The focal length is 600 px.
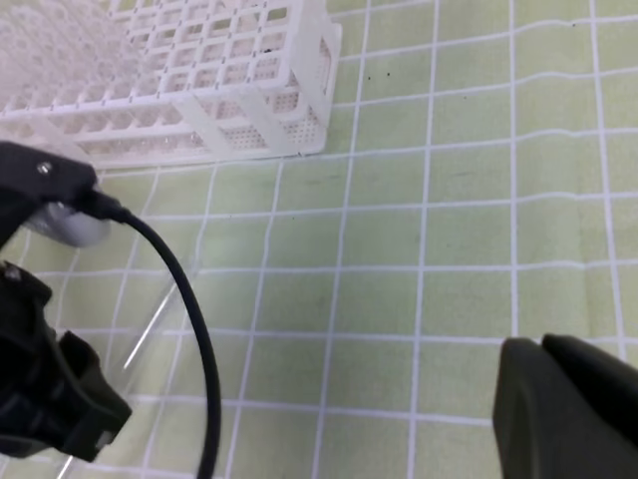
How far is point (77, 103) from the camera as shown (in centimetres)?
38.3

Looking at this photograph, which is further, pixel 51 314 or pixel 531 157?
pixel 51 314

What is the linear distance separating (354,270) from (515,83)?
14.6 centimetres

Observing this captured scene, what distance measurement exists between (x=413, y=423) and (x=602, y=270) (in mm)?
118

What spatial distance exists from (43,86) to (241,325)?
20.9 centimetres

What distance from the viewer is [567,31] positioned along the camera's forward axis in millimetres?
360

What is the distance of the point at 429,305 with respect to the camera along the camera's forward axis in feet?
1.044

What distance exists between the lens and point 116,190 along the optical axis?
0.428 m

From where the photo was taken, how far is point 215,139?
38.5cm

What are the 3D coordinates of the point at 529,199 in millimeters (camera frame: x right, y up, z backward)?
(118, 31, -324)

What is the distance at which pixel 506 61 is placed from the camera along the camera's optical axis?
0.366 m

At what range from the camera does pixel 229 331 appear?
0.351m

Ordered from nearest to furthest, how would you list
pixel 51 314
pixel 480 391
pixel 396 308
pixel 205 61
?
pixel 480 391 → pixel 396 308 → pixel 205 61 → pixel 51 314

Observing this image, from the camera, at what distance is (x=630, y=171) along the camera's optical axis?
312 mm

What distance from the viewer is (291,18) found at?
34.7 centimetres

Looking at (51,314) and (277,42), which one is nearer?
(277,42)

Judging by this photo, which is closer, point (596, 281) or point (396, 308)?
point (596, 281)

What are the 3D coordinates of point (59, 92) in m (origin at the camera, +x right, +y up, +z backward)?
(-0.160, 0.106, -0.393)

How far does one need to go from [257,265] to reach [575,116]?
0.197m

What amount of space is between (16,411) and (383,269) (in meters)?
0.190

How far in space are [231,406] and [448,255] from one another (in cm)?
14.3

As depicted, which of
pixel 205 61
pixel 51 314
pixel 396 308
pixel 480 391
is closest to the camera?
pixel 480 391

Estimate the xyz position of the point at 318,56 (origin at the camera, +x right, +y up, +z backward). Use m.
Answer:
(0.006, 0.122, -0.372)
